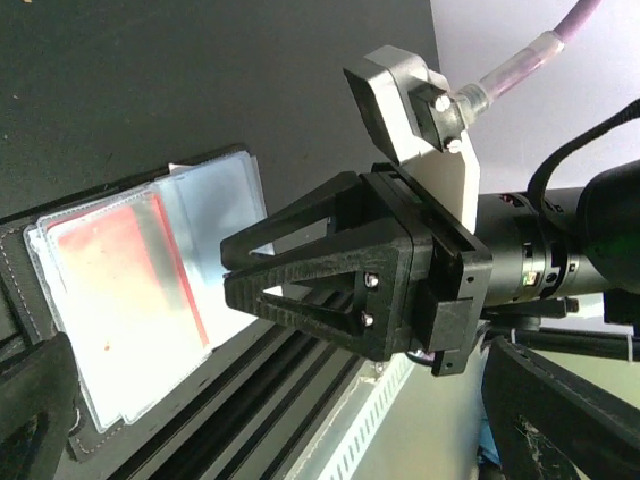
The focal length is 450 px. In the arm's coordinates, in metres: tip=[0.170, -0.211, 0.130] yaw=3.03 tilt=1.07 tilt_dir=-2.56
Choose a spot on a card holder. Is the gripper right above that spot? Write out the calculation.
Card holder: at (131, 311)
Where the gripper would land: (20, 325)
Error right in the image ≈ 0.045 m
Error up in the image ≈ 0.004 m
Image right, in the arm's axes = (cos(yaw), sin(yaw)) = (cos(3.03), sin(3.03)) = (-0.994, 0.111)
Image up, in the arm's axes = (-sin(yaw), cos(yaw)) = (-0.111, -0.994)
Move = error right × image right + error up × image up = 0.045 × (-0.994, 0.111) + 0.004 × (-0.111, -0.994) = (-0.045, 0.001) m
Goal = tip + move = (0.170, -0.211) + (-0.045, 0.001) = (0.125, -0.210) m
Length of the move = √((-0.045)² + 0.001²) = 0.045 m
Lined up (within 0.02 m)? 0.045 ≥ 0.02, so no
